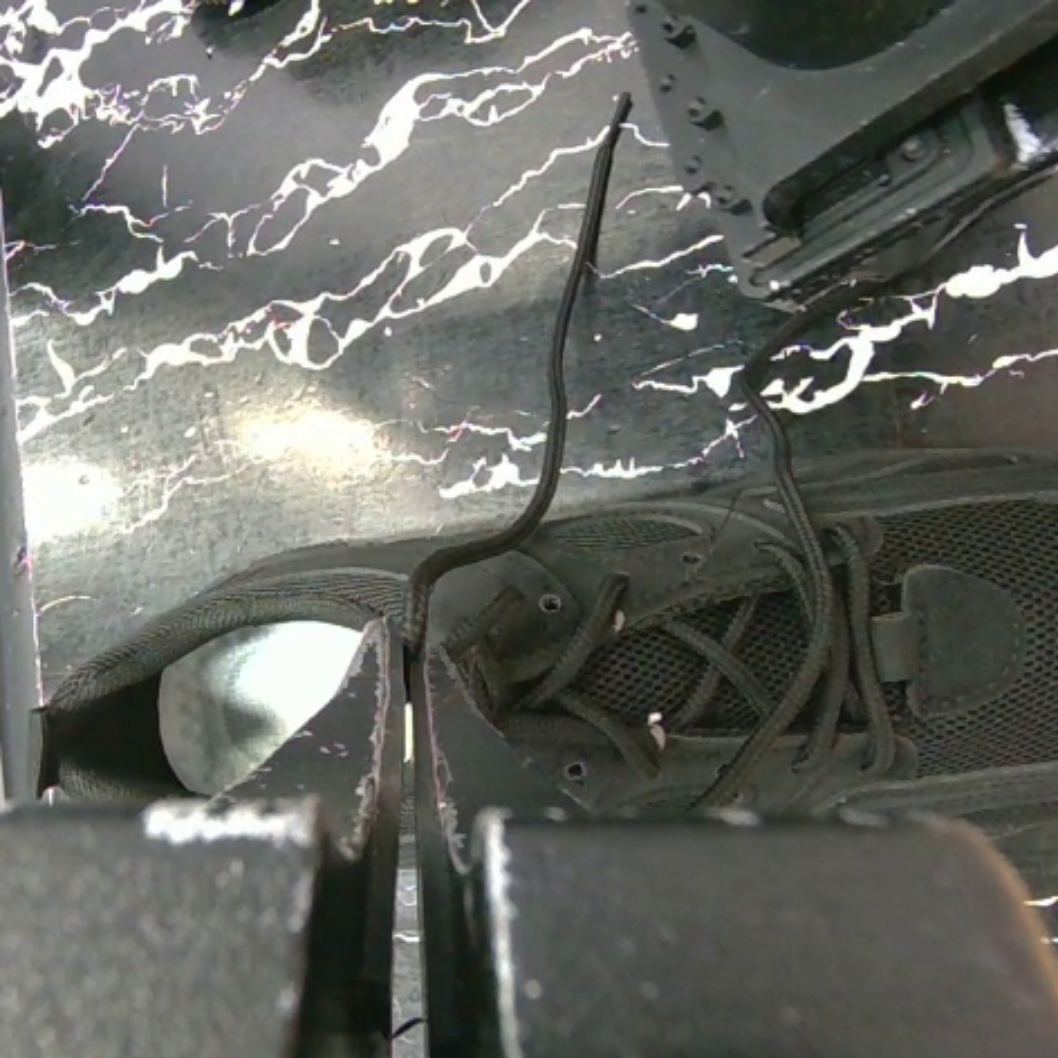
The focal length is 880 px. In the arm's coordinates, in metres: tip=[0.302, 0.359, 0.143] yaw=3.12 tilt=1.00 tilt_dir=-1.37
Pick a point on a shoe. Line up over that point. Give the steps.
Shoe: at (637, 639)
Where the gripper would land: (408, 661)
Error right in the picture ~ 0.035 m
Error up in the picture ~ 0.004 m
Picture right, in the arm's axes = (cos(yaw), sin(yaw)) = (cos(3.12), sin(3.12)) = (-1.000, 0.022)
Picture up, in the arm's axes = (-sin(yaw), cos(yaw)) = (-0.022, -1.000)
Move = error right * picture right + error up * picture up = 0.035 * (-1.000, 0.022) + 0.004 * (-0.022, -1.000) = (-0.035, -0.003) m
Target = tip + move = (0.302, 0.359) + (-0.035, -0.003) = (0.267, 0.356) m
Length of the move = sqrt((-0.035)**2 + (-0.003)**2) = 0.035 m
Lined up to begin with (within 0.02 m)? 0.035 >= 0.02, so no
